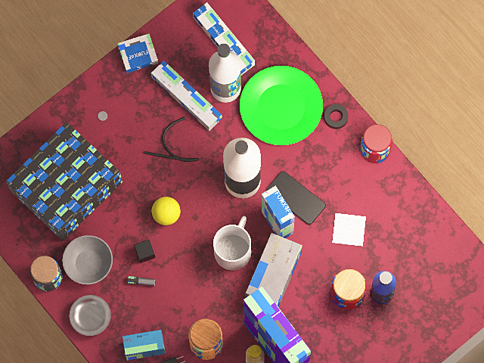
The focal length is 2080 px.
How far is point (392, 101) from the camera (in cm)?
594.7
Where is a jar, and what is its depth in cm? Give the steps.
Pixel: (376, 144)
Opposite edges: (362, 140), (390, 146)
Apparent size = √((390 − 362)² + (146 − 140)²) = 29 px
Real size ≈ 6.9 cm
Distance = focal length × real size ÷ apparent size = 2080 × 6.9 ÷ 29 = 494.9 cm
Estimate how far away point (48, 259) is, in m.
4.970
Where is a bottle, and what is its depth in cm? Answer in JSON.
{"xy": [255, 355], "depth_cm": 486.6}
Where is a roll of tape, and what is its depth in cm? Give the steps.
Pixel: (332, 122)
Opposite edges: (336, 104), (336, 128)
Apparent size = 128 − 104 = 24 px
Real size ≈ 6.1 cm
Distance = focal length × real size ÷ apparent size = 2080 × 6.1 ÷ 24 = 528.7 cm
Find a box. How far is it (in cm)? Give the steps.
Pixel: (144, 345)
Opposite edges: (124, 348), (162, 341)
Apparent size = √((162 − 124)² + (348 − 341)²) = 39 px
Real size ≈ 9.3 cm
Distance = focal length × real size ÷ apparent size = 2080 × 9.3 ÷ 39 = 496.0 cm
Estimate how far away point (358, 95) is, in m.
5.953
